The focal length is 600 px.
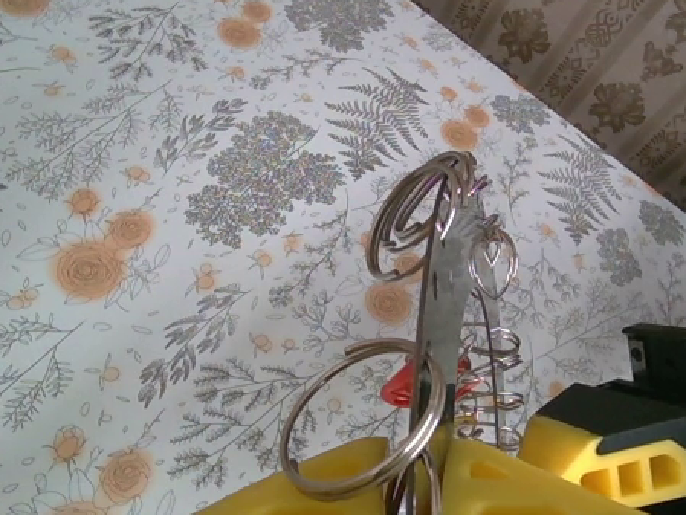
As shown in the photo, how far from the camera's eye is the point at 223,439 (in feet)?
1.31

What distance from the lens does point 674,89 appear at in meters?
0.62

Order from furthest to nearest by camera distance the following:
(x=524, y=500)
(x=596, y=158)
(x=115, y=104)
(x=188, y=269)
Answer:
(x=596, y=158) > (x=115, y=104) > (x=188, y=269) > (x=524, y=500)

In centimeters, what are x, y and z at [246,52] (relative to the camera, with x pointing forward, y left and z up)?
(57.7, 9.1, 19.6)

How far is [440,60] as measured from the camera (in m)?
0.65

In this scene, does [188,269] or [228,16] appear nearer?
[188,269]

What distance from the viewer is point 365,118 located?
0.58 metres

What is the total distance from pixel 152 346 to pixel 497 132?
408mm

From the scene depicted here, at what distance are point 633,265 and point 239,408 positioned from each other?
41.5 cm

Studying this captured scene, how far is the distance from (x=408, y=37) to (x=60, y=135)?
374mm

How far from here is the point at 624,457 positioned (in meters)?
0.18

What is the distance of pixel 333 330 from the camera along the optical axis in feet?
1.50

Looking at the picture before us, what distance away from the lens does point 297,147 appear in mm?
536

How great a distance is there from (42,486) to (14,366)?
7.7 cm

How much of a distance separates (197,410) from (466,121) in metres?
0.40

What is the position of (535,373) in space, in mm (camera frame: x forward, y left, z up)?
(487, -162, -98)

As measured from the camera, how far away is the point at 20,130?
47.0 cm

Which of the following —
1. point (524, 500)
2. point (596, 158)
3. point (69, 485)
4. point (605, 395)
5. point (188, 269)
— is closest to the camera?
point (524, 500)

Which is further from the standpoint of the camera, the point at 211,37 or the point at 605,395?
the point at 211,37

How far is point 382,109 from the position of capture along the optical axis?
0.59 metres

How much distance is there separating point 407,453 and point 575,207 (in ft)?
1.90

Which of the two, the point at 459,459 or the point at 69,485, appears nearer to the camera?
the point at 459,459

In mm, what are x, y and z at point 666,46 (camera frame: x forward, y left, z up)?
(601, -347, 227)
